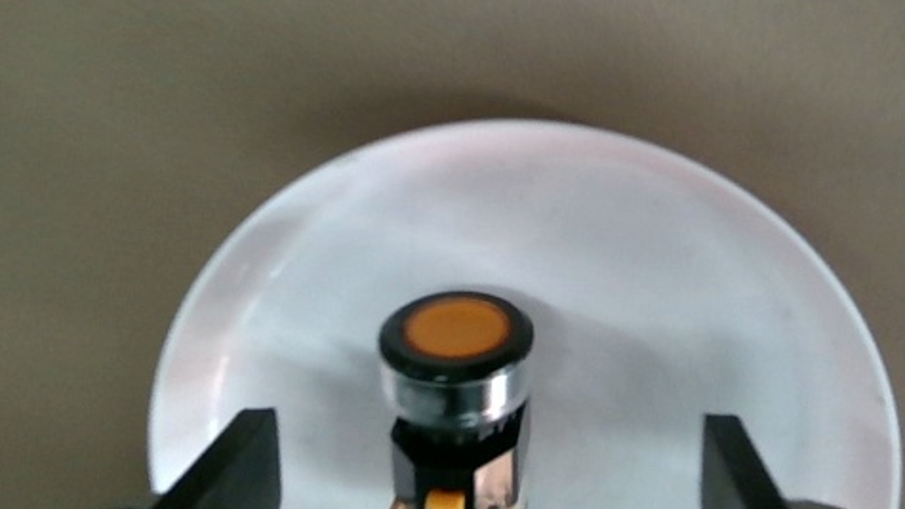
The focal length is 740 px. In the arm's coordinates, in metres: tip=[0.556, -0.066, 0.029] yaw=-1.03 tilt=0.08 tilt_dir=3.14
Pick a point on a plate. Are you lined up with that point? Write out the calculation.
Plate: pixel (679, 304)
Where the gripper would land: (497, 433)
Offset right in the image ≈ 0.043 m
Offset up in the image ≈ 0.022 m
Image right, in the arm's axes = (cos(yaw), sin(yaw)) = (cos(-1.03), sin(-1.03)) = (0.515, -0.857)
Image up, in the arm's axes = (-sin(yaw), cos(yaw)) = (0.857, 0.515)
Move = offset right × image right + offset up × image up = 0.043 × (0.515, -0.857) + 0.022 × (0.857, 0.515) = (0.041, -0.026) m
Goal = tip + move = (0.556, -0.066) + (0.041, -0.026) = (0.597, -0.092) m
Distance to move = √(0.041² + (-0.026)²) = 0.049 m
Lined up (within 0.02 m)? 0.049 ≥ 0.02, so no
